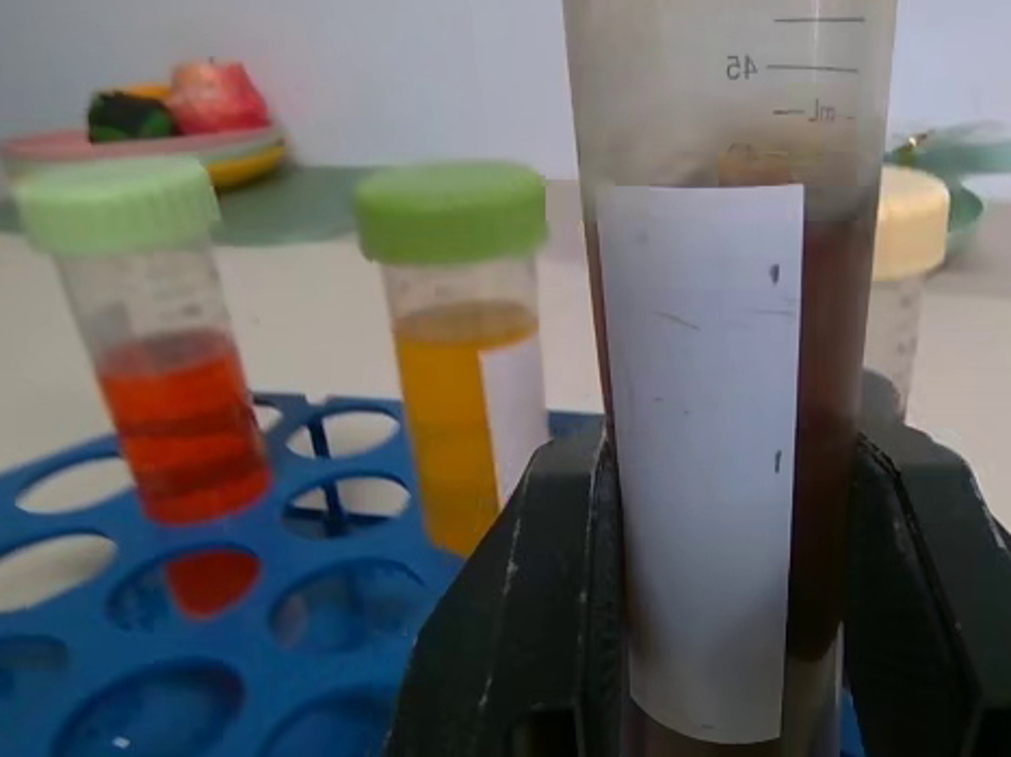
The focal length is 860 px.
approx. length of the light-green cap at pixel <473, 210>: 0.035 m.
